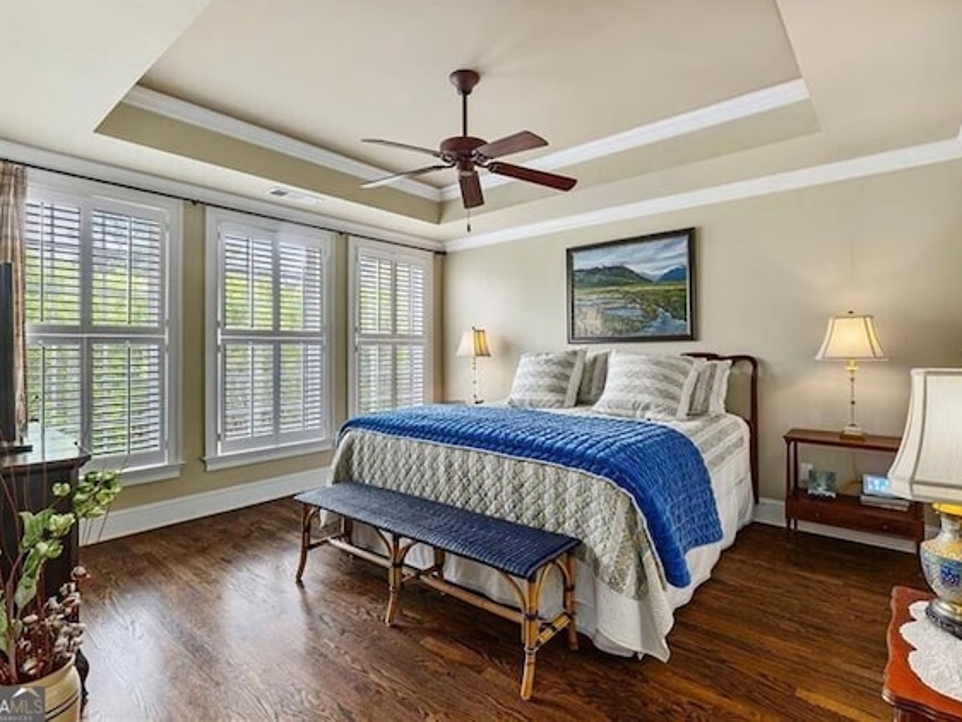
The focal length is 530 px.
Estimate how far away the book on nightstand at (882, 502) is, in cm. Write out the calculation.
Edge pixels: (859, 500), (910, 506)
True size ~ 29.4 cm
Size in pixels = sqrt((910 - 859)**2 + (506 - 500)**2) = 51 px
Depth = focal length * true size / size in pixels = 530 * 29.4 / 51 = 305.5 cm
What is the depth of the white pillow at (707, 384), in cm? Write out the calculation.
Edge pixels: (714, 359), (706, 416)
True size ~ 37.9 cm
Size in pixels = sqrt((714 - 706)**2 + (416 - 359)**2) = 58 px
Depth = focal length * true size / size in pixels = 530 * 37.9 / 58 = 346.3 cm
